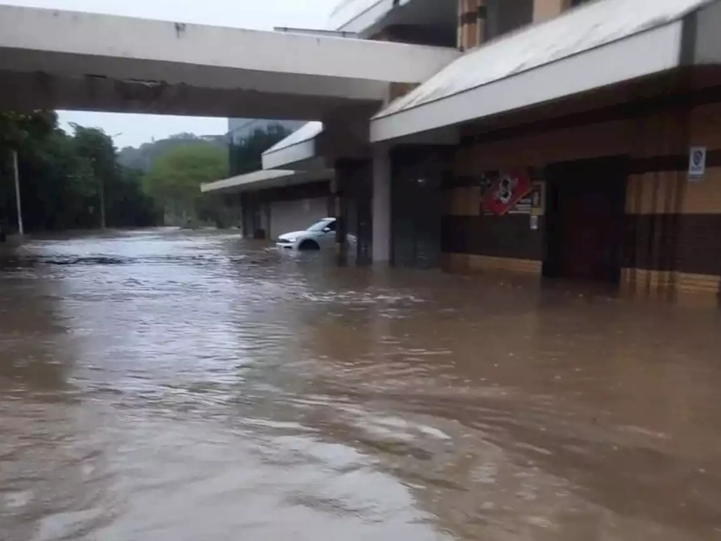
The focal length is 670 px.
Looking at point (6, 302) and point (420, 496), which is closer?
point (420, 496)

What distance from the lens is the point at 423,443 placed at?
173 inches

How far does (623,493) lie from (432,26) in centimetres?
1950

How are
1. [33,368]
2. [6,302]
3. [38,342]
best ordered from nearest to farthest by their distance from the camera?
1. [33,368]
2. [38,342]
3. [6,302]

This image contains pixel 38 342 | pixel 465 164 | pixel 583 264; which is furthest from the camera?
pixel 465 164

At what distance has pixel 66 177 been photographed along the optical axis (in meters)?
51.8

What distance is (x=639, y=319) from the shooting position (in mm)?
8940

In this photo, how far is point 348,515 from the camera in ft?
11.2

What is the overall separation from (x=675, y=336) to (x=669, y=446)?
12.8 ft

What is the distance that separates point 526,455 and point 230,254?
21.7 m

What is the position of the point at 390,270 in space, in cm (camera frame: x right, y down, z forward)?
(74, 0, 1675)

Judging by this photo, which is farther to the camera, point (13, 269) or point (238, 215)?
point (238, 215)

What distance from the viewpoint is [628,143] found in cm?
1245

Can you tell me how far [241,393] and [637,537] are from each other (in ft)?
10.6

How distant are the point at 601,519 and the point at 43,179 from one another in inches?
2122

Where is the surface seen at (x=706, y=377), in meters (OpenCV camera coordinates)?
(3.07, 0.95, 5.98)

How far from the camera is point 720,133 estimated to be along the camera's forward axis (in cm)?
1049

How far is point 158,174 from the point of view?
78.7 meters

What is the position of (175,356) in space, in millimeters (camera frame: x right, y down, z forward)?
(-1865, 862, 6796)

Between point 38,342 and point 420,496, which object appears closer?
point 420,496

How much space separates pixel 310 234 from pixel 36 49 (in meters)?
14.1

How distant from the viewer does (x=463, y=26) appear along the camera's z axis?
1675 cm

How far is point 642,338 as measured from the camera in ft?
25.2
